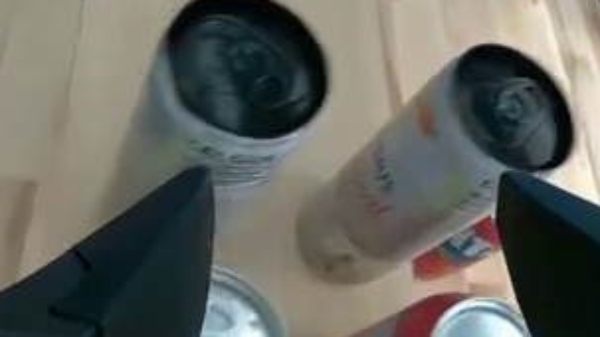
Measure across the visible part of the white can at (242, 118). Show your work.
Actual span ≈ 5.3 cm
Edges: (144, 84), (301, 139)
Span in pixels = √((301 - 144)² + (139 - 84)²) = 166 px
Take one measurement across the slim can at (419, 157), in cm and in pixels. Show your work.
Actual span ≈ 5.1 cm
Edges: (393, 119), (467, 224)
Span in pixels = √((467 - 393)² + (224 - 119)²) = 128 px
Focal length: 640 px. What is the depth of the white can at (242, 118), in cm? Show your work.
Depth = focal length × actual span / span in pixels = 640 × 5.3 / 166 = 20.4 cm
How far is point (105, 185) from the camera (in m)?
0.324
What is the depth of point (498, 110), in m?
0.237
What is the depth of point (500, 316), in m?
0.233
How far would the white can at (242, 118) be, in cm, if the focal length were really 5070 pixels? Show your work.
Depth = focal length × actual span / span in pixels = 5070 × 5.3 / 166 = 161.9 cm
